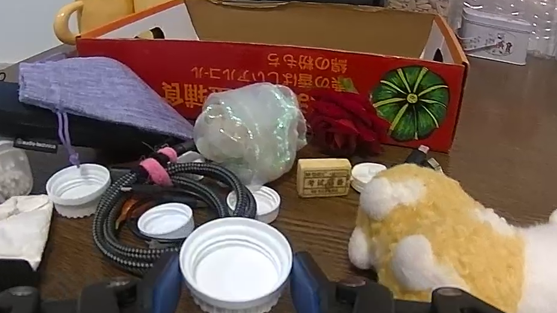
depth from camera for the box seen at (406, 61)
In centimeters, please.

29.0 cm

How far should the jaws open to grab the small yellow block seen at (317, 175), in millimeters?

23 mm

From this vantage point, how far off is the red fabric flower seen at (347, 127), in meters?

0.286 m

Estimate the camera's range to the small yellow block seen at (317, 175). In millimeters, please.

261 mm

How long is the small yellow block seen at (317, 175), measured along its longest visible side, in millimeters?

33 mm

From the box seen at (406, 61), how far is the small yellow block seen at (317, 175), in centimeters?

10.9 cm

